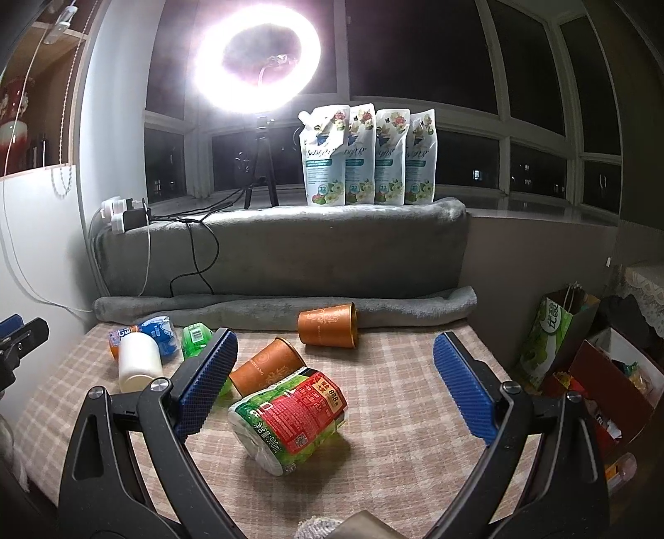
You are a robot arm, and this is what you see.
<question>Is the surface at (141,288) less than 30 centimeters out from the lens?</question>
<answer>No.</answer>
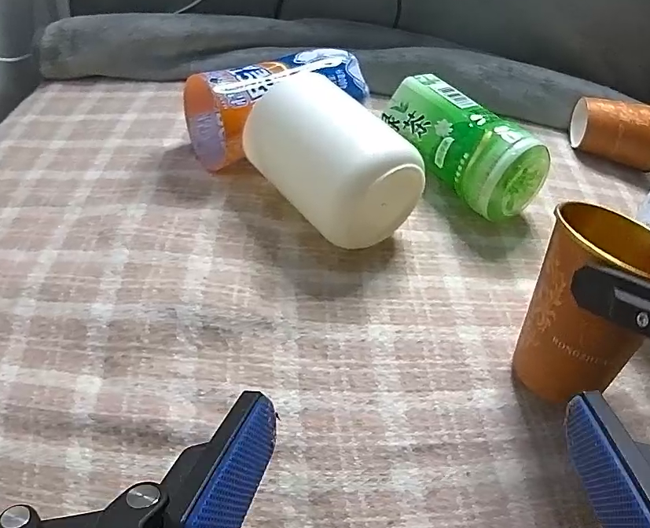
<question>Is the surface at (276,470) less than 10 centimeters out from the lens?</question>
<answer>No.</answer>
